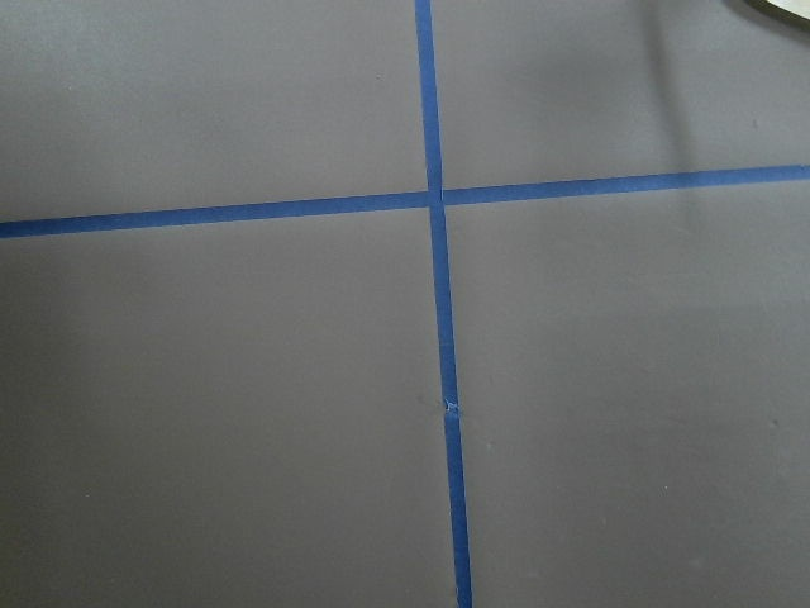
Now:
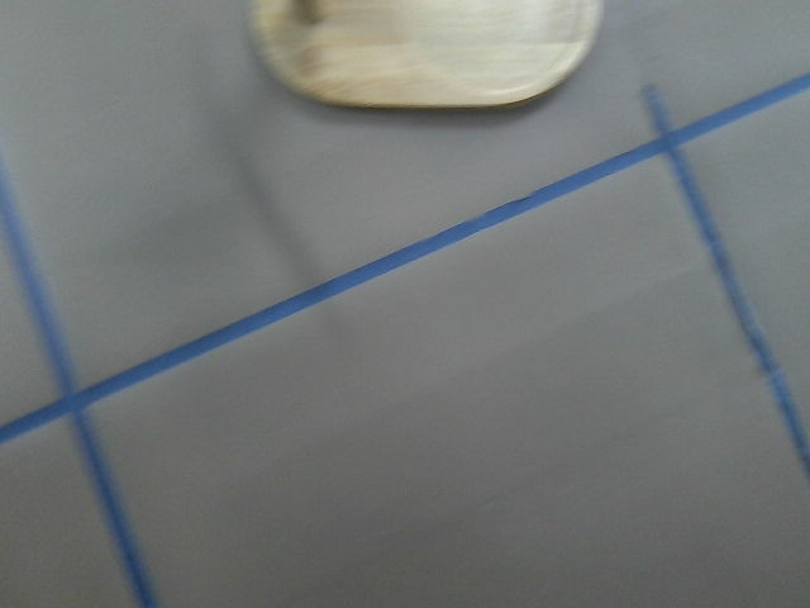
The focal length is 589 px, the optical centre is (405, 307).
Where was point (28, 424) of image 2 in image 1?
[392, 203]
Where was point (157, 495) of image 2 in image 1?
[483, 306]
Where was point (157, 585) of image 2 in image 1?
[458, 382]
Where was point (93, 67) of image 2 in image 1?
out of view
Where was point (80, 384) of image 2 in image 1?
[447, 184]
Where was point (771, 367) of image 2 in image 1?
out of view
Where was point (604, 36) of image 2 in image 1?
out of view
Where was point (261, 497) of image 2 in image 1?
[572, 341]
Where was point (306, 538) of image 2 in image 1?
[599, 391]
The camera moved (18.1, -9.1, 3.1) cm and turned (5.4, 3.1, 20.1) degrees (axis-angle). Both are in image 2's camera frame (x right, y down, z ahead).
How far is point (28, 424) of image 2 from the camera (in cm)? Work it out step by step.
Match in image 1: (392, 203)
Lens distortion: small
With the camera's turn undone = (392, 203) rotated by (-5.4, -3.1, -20.1) degrees = (336, 274)
Disparity in x = 336 − 28 = 308 px
Pixels from centre = 336 − 405 = -69 px
Depth = (focal length × move right − pixels from centre × move ahead) ÷ disparity = (589 × 18.1 − (-69) × 3.1) ÷ 308 = (10660.9 − (-213.9)) ÷ 308 = 10874.8 ÷ 308 = 35.3 cm
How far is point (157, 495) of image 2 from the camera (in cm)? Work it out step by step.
Match in image 1: (483, 306)
Lens distortion: small
With the camera's turn undone = (483, 306) rotated by (-5.4, -3.1, -20.1) degrees = (456, 339)
Disparity in x = 456 − 157 = 299 px
Pixels from centre = 456 − 405 = 51 px
Depth = (focal length × move right − pixels from centre × move ahead) ÷ disparity = (589 × 18.1 − 51 × 3.1) ÷ 299 = (10660.9 − 158.1) ÷ 299 = 10502.8 ÷ 299 = 35.1 cm
